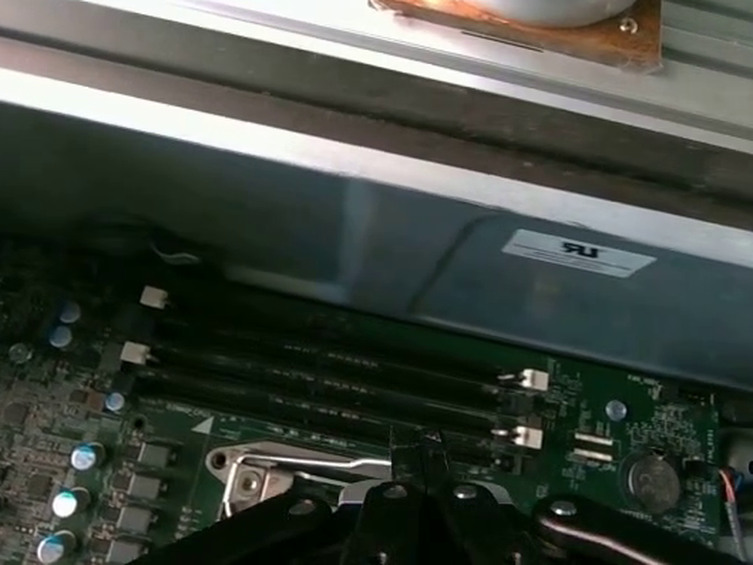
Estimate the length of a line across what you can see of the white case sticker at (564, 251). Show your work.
Physical size ≈ 3.0 cm
Edges: (510, 240), (641, 268)
Size in pixels = sqrt((641 - 510)^2 + (268 - 240)^2) = 134 px
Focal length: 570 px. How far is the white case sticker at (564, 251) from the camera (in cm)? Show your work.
Depth = focal length * physical size / size in pixels = 570 * 3.0 / 134 = 12.8 cm
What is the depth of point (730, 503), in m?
0.20
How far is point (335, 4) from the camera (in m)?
0.30
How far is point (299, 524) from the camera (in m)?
0.10
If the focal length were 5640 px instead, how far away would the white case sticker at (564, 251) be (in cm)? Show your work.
Depth = focal length * physical size / size in pixels = 5640 * 3.0 / 134 = 126.3 cm
